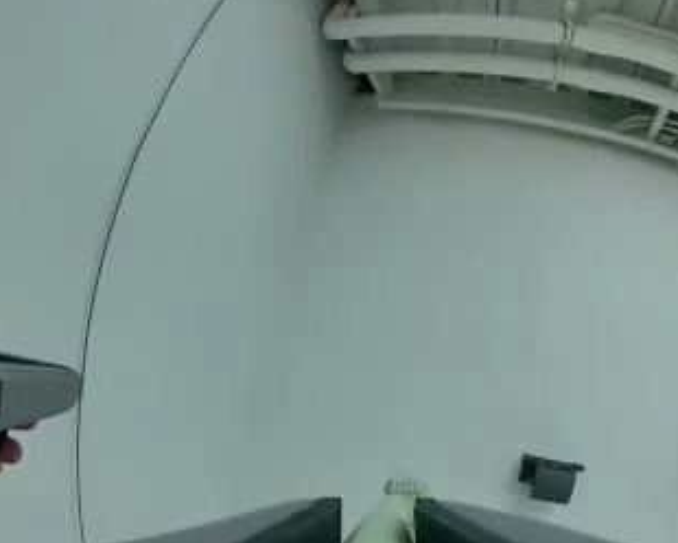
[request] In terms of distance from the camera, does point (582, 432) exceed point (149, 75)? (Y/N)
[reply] Y.
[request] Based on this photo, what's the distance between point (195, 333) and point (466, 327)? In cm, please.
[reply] 89.2 cm or so.
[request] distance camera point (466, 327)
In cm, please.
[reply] Looks like 109.8 cm.
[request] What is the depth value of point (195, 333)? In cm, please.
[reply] Maybe 94.0 cm.
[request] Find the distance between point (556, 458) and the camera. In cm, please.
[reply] Around 81.2 cm.
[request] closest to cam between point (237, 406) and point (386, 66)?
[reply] Going with point (237, 406).
